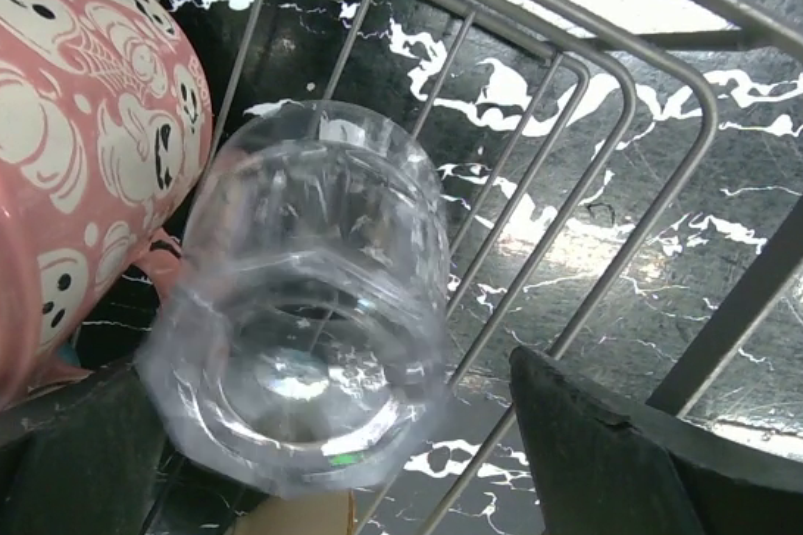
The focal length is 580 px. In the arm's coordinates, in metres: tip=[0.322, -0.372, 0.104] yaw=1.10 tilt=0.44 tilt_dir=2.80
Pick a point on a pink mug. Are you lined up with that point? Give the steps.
Pink mug: at (46, 106)
Where the gripper would land: (346, 354)
Error right in the image ~ -0.053 m
Error up in the image ~ 0.065 m
Image right, in the arm's axes = (cos(yaw), sin(yaw)) = (cos(1.10), sin(1.10)) = (0.454, 0.891)
Image up, in the arm's axes = (-sin(yaw), cos(yaw)) = (-0.891, 0.454)
Move = error right * image right + error up * image up = -0.053 * (0.454, 0.891) + 0.065 * (-0.891, 0.454) = (-0.082, -0.018) m
New position = tip + move = (0.322, -0.372) + (-0.082, -0.018) = (0.240, -0.390) m
Distance to move = sqrt((-0.082)**2 + (-0.018)**2) = 0.084 m
Lined up (within 0.02 m)? 0.084 >= 0.02, so no
